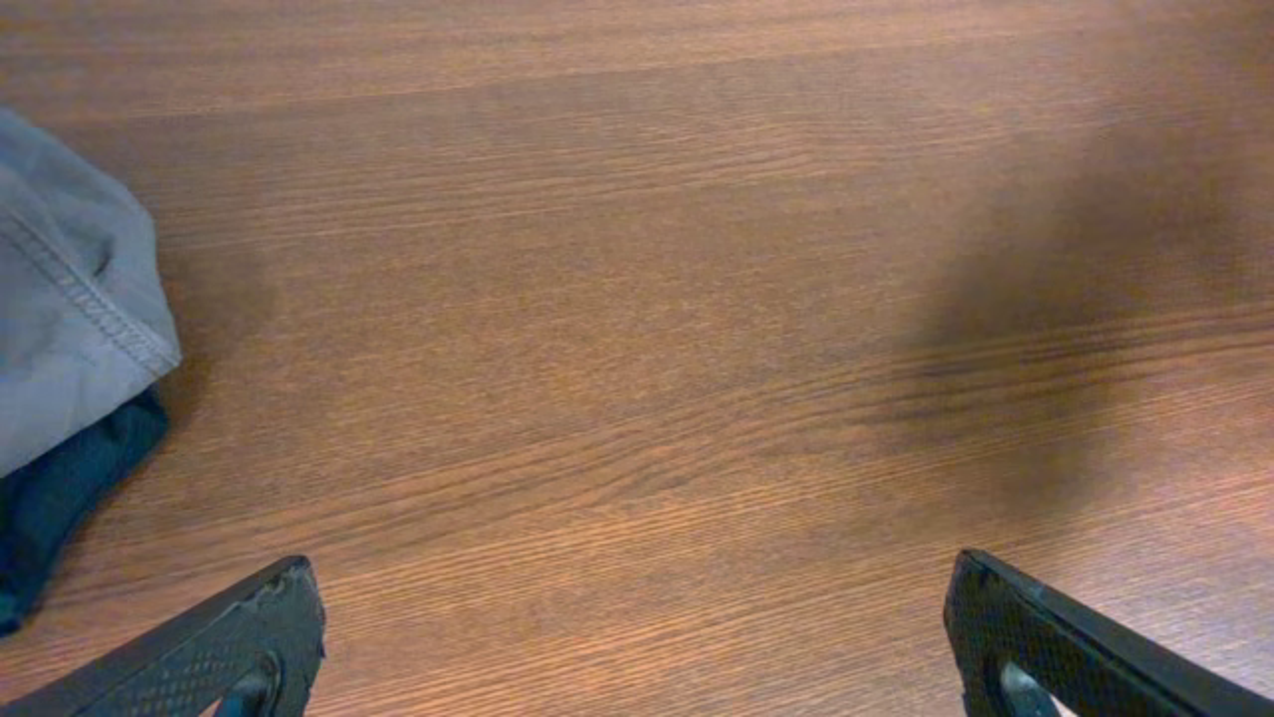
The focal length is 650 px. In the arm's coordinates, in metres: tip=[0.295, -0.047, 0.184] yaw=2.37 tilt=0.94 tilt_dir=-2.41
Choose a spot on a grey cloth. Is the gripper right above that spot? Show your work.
Grey cloth: at (90, 349)
Going straight down, the gripper lands at: (593, 657)
Error right in the picture ≈ -0.202 m
Error up in the picture ≈ 0.103 m
Picture right, in the arm's axes = (cos(yaw), sin(yaw)) = (cos(2.37), sin(2.37)) = (-0.717, 0.697)
Picture up, in the arm's axes = (-sin(yaw), cos(yaw)) = (-0.697, -0.717)
Move = error right × picture right + error up × picture up = -0.202 × (-0.717, 0.697) + 0.103 × (-0.697, -0.717) = (0.073, -0.215) m
Target = tip + move = (0.295, -0.047) + (0.073, -0.215) = (0.368, -0.262) m
Distance to move = √(0.073² + (-0.215)²) = 0.227 m
Lined up (within 0.02 m)? 0.227 ≥ 0.02, so no
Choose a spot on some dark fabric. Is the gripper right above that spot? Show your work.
Dark fabric: at (54, 488)
Going straight down, the gripper lands at: (593, 657)
Error right in the picture ≈ -0.217 m
Error up in the picture ≈ 0.055 m
Picture right, in the arm's axes = (cos(yaw), sin(yaw)) = (cos(2.37), sin(2.37)) = (-0.717, 0.697)
Picture up, in the arm's axes = (-sin(yaw), cos(yaw)) = (-0.697, -0.717)
Move = error right × picture right + error up × picture up = -0.217 × (-0.717, 0.697) + 0.055 × (-0.697, -0.717) = (0.117, -0.191) m
Target = tip + move = (0.295, -0.047) + (0.117, -0.191) = (0.412, -0.238) m
Distance to move = √(0.117² + (-0.191)²) = 0.224 m
Lined up (within 0.02 m)? 0.224 ≥ 0.02, so no
